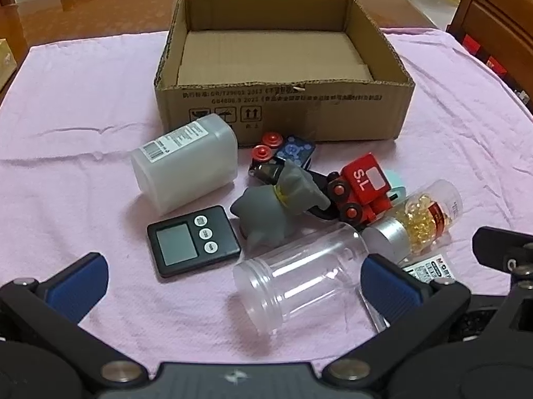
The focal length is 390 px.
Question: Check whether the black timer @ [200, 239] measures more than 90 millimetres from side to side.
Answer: nope

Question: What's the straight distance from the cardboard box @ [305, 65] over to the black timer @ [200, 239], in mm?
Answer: approximately 280 millimetres

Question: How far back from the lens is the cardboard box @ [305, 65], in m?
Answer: approximately 0.483 metres

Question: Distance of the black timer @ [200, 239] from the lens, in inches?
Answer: approximately 12.4 inches

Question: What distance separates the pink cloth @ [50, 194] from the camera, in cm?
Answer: approximately 35.2 centimetres

